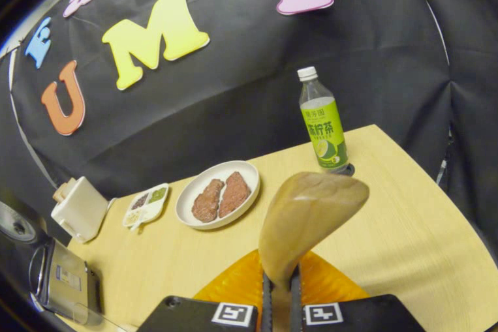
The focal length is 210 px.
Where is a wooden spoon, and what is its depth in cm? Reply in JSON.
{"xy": [303, 220], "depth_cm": 7.8}
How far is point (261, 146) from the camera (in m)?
0.620
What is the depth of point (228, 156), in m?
0.632
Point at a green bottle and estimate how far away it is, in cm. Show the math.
Location: (322, 122)
Edges: (305, 123), (339, 114)
Size in the image = √((339 − 305)² + (123 − 114)²) = 35 px
Real size ≈ 5.7 cm
Depth = focal length × real size / size in the image = 210 × 5.7 / 35 = 34.2 cm
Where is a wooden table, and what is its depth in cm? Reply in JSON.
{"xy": [401, 239], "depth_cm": 22.3}
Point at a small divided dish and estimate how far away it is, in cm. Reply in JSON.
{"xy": [145, 206], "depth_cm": 47.8}
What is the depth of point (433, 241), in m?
0.198
